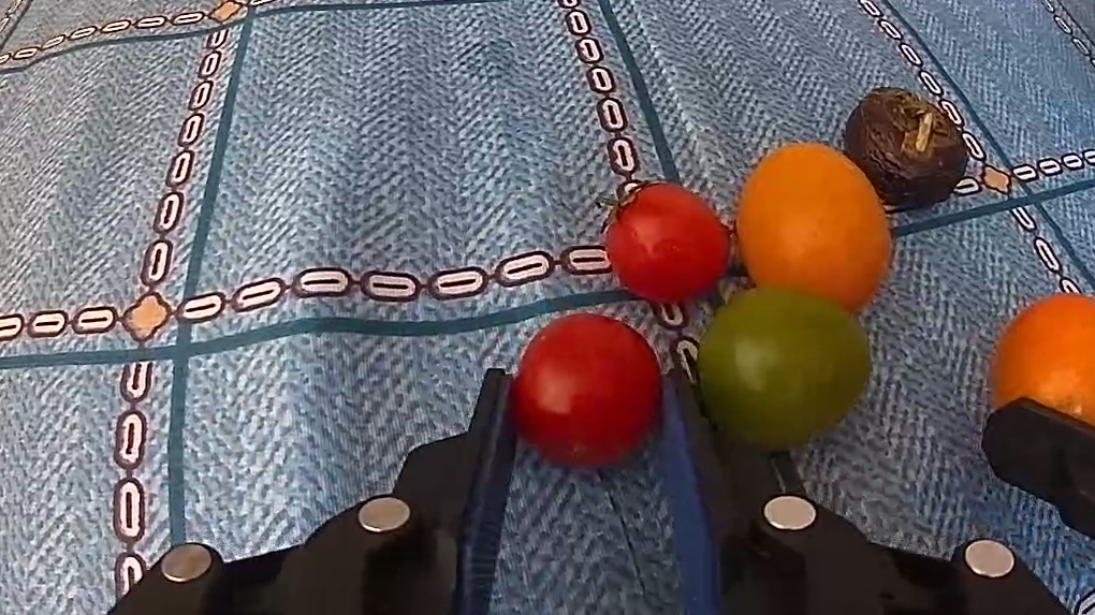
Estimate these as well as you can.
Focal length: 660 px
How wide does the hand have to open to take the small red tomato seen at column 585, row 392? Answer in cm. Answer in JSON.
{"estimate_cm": 2.6}
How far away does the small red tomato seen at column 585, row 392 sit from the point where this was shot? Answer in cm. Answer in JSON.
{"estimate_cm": 11.1}
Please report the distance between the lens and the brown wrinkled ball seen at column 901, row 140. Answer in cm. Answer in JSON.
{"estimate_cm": 16.9}
